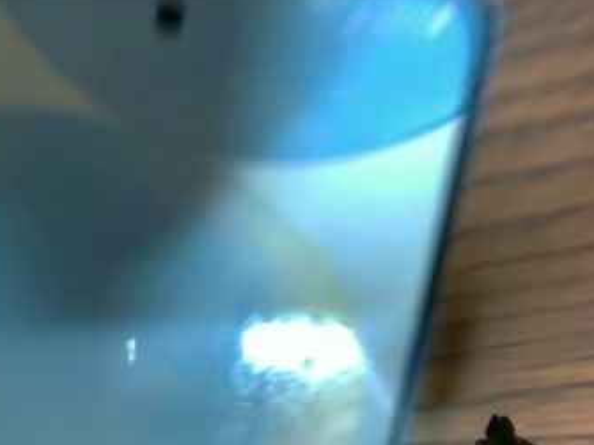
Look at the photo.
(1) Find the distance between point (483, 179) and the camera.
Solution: About 3.7 inches
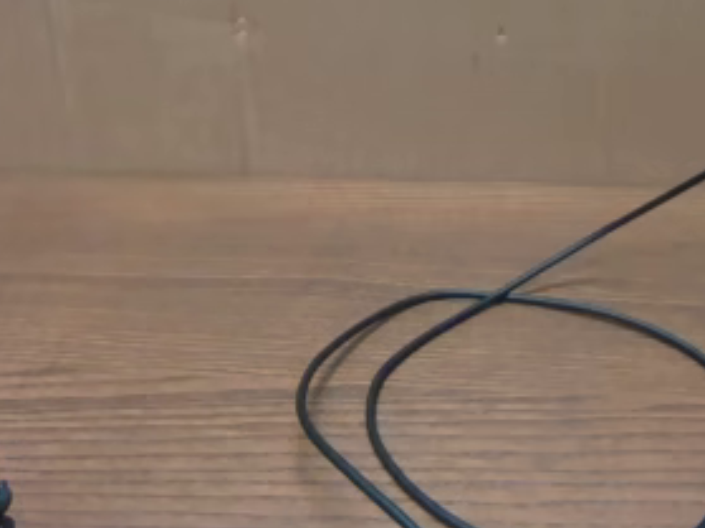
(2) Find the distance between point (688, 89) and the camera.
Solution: About 22.7 inches
